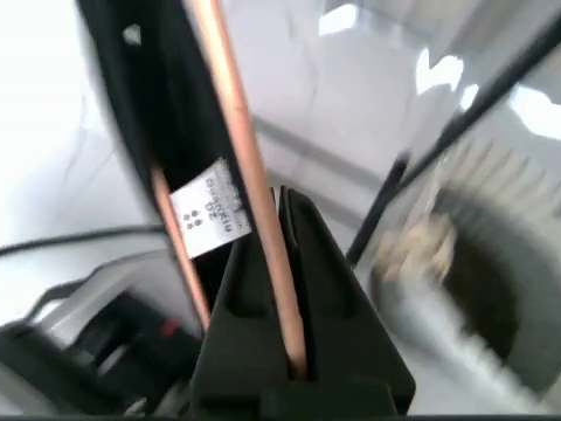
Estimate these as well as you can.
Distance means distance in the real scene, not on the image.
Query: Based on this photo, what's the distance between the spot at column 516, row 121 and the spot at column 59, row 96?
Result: about 1507mm
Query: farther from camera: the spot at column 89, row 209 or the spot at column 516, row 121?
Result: the spot at column 516, row 121
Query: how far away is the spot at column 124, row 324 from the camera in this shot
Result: about 803mm
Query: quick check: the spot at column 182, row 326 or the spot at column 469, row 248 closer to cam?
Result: the spot at column 182, row 326
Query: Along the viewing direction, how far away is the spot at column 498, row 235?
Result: about 929mm
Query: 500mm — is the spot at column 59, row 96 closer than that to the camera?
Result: no
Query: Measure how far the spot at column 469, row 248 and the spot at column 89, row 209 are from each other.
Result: about 1075mm
